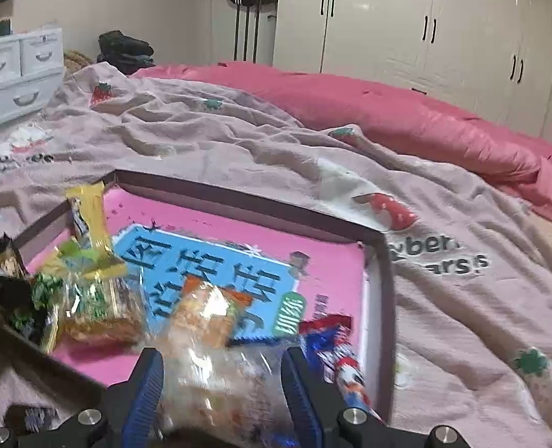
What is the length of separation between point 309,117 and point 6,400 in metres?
0.667

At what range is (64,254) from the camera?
7.89 inches

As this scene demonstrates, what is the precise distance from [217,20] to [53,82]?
227.7cm

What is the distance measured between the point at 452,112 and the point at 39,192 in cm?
146.4

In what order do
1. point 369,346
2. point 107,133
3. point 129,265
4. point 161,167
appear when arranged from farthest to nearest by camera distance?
point 107,133 → point 161,167 → point 129,265 → point 369,346

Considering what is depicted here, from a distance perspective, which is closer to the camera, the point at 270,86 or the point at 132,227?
the point at 132,227

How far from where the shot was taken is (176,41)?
263.1 centimetres

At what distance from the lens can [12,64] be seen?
927 millimetres

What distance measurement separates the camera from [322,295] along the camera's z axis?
0.828 feet

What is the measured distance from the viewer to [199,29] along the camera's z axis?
2918mm

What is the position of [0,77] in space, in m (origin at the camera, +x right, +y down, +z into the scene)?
(-1.132, -0.722, 0.891)

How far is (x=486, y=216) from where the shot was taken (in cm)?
41.7

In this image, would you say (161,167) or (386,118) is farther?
(386,118)

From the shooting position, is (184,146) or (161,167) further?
(184,146)

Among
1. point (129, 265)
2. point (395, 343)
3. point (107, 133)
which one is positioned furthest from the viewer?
point (107, 133)

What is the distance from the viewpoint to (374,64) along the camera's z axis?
2.247 meters

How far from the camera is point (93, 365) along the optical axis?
0.160m

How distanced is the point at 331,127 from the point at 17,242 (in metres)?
0.592

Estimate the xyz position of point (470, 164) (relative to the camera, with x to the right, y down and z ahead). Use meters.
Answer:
(0.485, -0.163, 0.675)

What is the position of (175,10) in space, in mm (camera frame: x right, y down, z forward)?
(-831, -2090, 2429)

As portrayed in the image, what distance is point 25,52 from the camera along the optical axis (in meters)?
0.970

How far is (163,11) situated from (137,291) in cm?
302.9

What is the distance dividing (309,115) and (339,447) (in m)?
0.652
